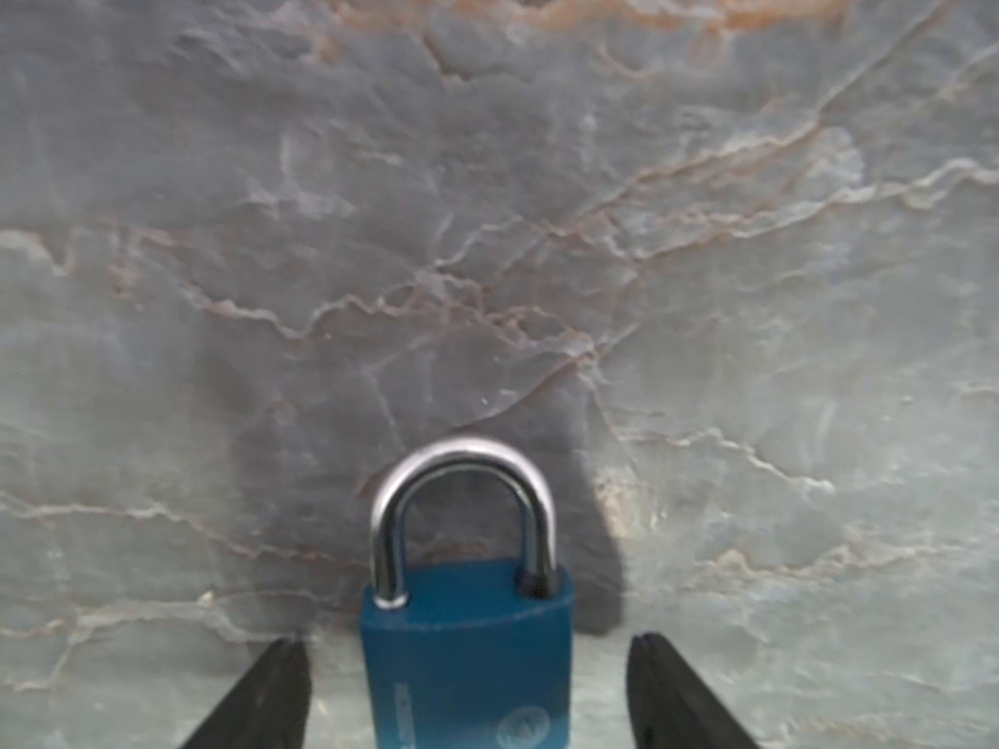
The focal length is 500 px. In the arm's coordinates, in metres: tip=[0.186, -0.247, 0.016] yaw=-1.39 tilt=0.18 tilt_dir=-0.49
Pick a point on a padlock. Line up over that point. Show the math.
Padlock: pixel (467, 630)
Where the gripper would land: (454, 674)
Gap right in the image ≈ 0.002 m
Gap up in the image ≈ 0.015 m
Image right, in the arm's axes = (cos(yaw), sin(yaw)) = (cos(-1.39), sin(-1.39)) = (0.180, -0.984)
Image up, in the arm's axes = (-sin(yaw), cos(yaw)) = (0.984, 0.180)
Move = gap right * image right + gap up * image up = 0.002 * (0.180, -0.984) + 0.015 * (0.984, 0.180) = (0.015, 0.001) m
New position = tip + move = (0.186, -0.247) + (0.015, 0.001) = (0.201, -0.246) m
Distance to move = sqrt(0.015^2 + 0.001^2) = 0.015 m
Lined up before the move (within 0.02 m)? 0.015 < 0.02, so yes
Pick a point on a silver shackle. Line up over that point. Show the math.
Silver shackle: pixel (457, 453)
Where the gripper would land: (454, 674)
Gap right in the image ≈ 0.001 m
Gap up in the image ≈ 0.040 m
Image right, in the arm's axes = (cos(yaw), sin(yaw)) = (cos(-1.39), sin(-1.39)) = (0.180, -0.984)
Image up, in the arm's axes = (-sin(yaw), cos(yaw)) = (0.984, 0.180)
Move = gap right * image right + gap up * image up = 0.001 * (0.180, -0.984) + 0.040 * (0.984, 0.180) = (0.040, 0.006) m
New position = tip + move = (0.186, -0.247) + (0.040, 0.006) = (0.226, -0.241) m
Distance to move = sqrt(0.040^2 + 0.006^2) = 0.040 m
Lined up before the move (within 0.02 m)? 0.040 >= 0.02, so no
